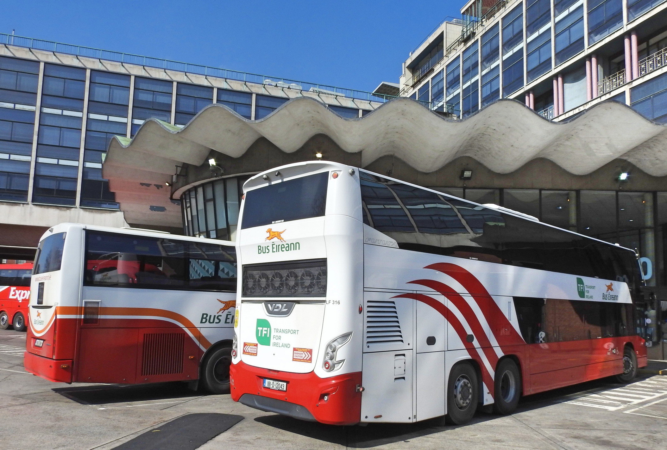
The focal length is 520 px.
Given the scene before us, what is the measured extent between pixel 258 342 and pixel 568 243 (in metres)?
7.80

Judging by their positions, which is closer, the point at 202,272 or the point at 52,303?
the point at 52,303

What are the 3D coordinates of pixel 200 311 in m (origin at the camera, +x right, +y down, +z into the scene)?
(-2.71, 1.77, 10.69)

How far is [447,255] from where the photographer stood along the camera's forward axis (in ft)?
27.7

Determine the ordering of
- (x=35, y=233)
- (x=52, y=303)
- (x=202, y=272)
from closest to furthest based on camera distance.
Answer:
1. (x=52, y=303)
2. (x=202, y=272)
3. (x=35, y=233)

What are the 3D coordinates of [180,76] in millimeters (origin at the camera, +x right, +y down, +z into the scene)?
(-15027, -14561, 51250)

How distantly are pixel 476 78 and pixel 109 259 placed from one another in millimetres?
53319

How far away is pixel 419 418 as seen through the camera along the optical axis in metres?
7.45

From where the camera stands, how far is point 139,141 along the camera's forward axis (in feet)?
59.2

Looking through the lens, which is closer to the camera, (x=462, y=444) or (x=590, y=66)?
(x=462, y=444)

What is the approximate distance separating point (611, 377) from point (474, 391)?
25.7 ft

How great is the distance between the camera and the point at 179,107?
51.3 metres

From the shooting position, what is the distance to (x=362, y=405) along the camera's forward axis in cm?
670

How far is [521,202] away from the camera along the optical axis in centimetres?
2014

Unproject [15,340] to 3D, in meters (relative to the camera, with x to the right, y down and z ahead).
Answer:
(-13.40, 4.87, 21.98)

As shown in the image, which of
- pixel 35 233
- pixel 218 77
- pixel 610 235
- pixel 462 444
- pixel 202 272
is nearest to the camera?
pixel 462 444

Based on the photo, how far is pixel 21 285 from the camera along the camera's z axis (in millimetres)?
27625

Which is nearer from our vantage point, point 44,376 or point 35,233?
point 44,376

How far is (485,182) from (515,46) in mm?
35798

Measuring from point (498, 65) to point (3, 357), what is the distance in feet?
163

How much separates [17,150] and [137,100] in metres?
11.2

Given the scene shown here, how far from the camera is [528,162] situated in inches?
784

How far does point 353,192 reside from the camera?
277 inches
